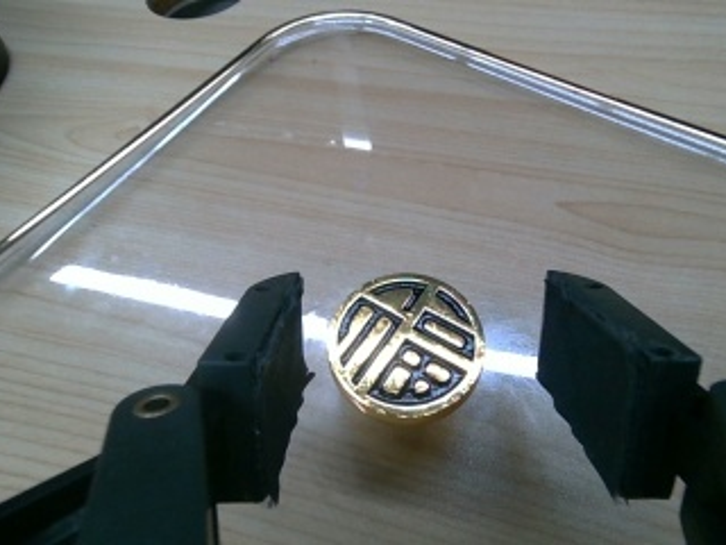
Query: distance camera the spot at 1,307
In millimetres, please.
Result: Maybe 150 mm.
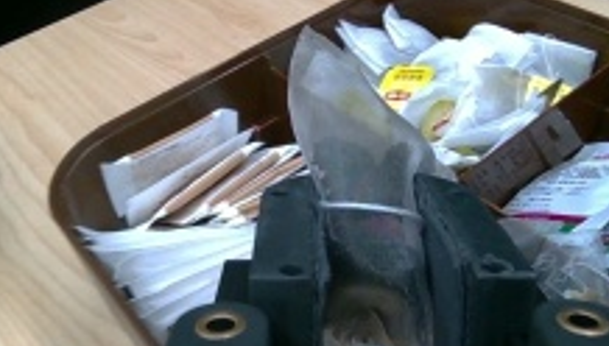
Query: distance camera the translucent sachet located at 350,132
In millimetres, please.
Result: Maybe 98 mm.
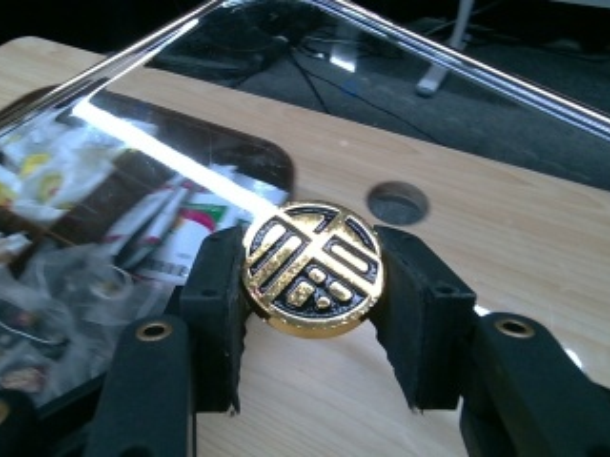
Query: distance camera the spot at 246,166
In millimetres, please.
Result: Maybe 298 mm.
